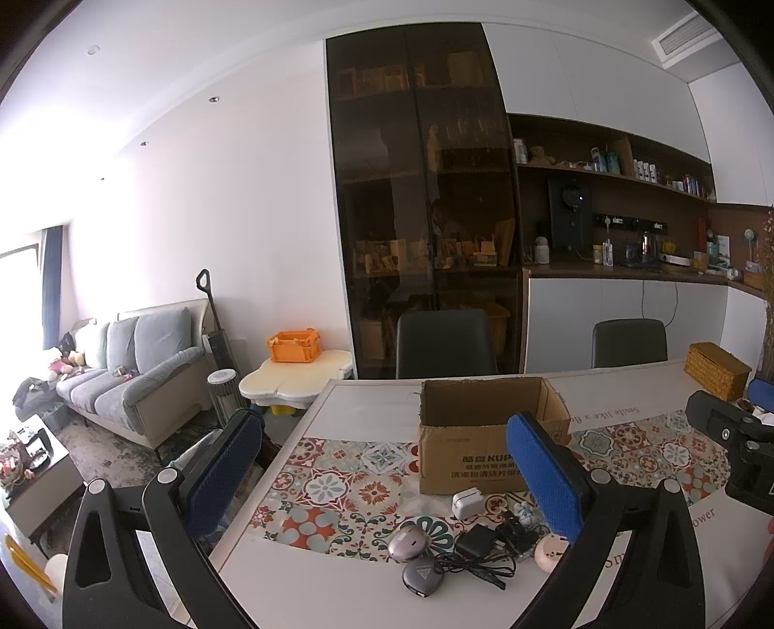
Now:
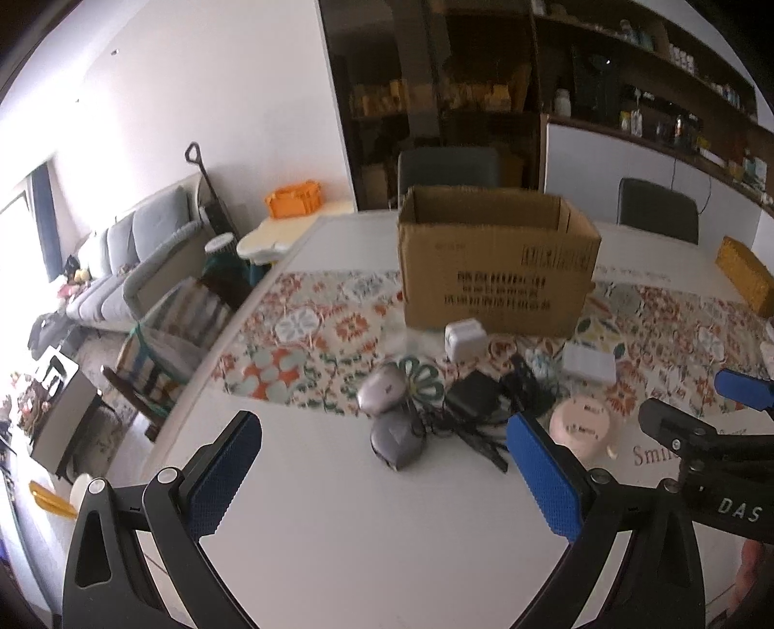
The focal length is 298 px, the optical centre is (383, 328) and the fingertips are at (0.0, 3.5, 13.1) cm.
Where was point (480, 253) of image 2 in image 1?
[480, 443]
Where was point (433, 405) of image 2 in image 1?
[446, 551]
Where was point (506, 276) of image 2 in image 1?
[498, 456]
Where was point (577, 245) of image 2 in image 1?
[552, 426]
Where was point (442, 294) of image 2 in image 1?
[450, 472]
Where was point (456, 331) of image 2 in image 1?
[462, 498]
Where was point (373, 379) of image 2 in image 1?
[401, 536]
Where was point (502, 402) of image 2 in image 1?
[498, 544]
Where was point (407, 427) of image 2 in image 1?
[430, 568]
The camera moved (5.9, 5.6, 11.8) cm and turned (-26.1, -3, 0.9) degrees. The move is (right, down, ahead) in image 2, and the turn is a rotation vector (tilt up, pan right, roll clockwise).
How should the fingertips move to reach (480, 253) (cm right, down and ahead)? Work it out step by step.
Same point in image 1: (480, 443)
Lens distortion: too large to triangulate
Depth ≈ 29.4 cm
Right of the camera ≈ 10.1 cm
Down from the camera ≈ -7.9 cm
Offset = (right, down, depth) − fingertips = (10.1, -7.9, 29.4) − (0.0, 3.5, 13.1) = (10.1, -11.4, 16.3) cm
Would closing now pinch that exact spot? no
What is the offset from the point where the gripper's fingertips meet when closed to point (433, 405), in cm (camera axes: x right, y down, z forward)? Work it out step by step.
Same point in image 1: (446, 551)
Lens distortion: too large to triangulate
Depth ≈ 31.3 cm
Right of the camera ≈ 5.4 cm
Down from the camera ≈ 8.3 cm
Offset = (right, down, depth) − fingertips = (5.4, 8.3, 31.3) − (0.0, 3.5, 13.1) = (5.4, 4.8, 18.2) cm
Would closing now pinch that exact spot? no
